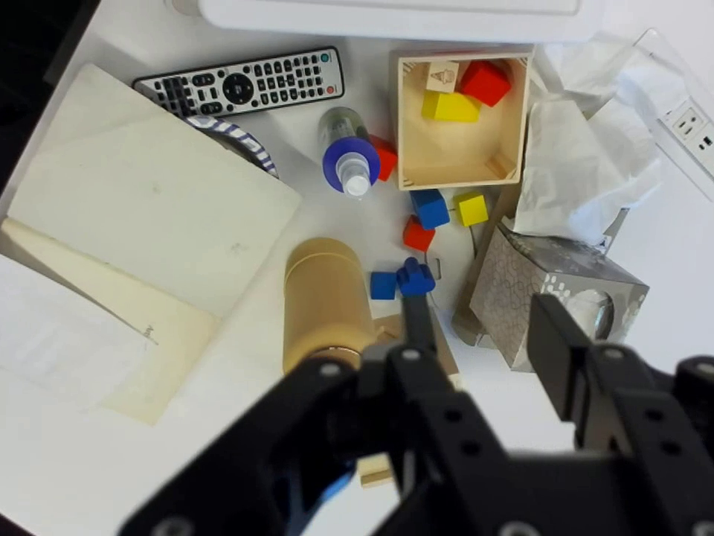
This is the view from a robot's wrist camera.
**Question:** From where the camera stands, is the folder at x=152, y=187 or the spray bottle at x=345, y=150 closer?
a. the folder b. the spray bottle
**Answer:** b

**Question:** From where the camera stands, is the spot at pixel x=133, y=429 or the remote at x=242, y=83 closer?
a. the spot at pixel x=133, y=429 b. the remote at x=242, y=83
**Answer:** b

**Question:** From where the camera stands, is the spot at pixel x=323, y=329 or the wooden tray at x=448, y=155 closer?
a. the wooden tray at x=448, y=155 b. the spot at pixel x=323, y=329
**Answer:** b

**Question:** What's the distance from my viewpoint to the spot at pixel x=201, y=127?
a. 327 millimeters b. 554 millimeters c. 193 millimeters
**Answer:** b

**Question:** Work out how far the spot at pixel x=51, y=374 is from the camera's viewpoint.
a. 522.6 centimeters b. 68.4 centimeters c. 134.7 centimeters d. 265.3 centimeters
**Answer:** b

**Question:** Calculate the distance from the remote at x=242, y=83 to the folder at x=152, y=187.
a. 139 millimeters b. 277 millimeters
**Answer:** a

